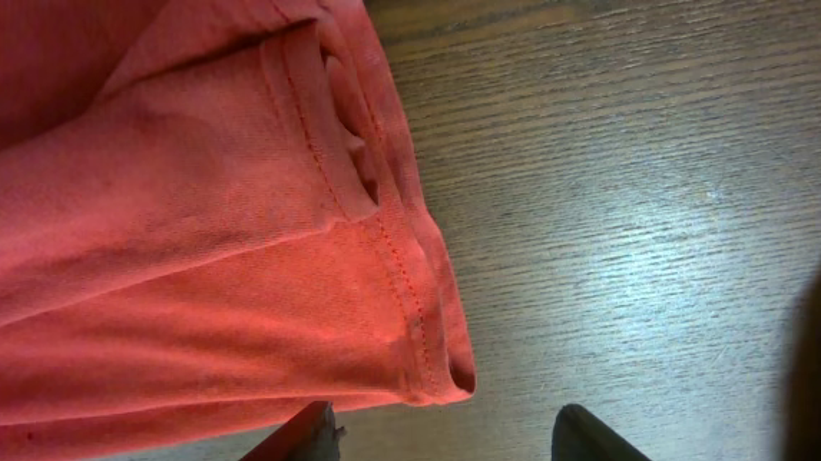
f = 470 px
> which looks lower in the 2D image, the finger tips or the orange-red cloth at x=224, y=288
The finger tips are lower in the 2D image.
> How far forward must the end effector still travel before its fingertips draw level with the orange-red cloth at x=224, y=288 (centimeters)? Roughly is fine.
About 6 cm, forward only.
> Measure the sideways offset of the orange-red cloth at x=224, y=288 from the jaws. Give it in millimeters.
Maybe 74 mm left.
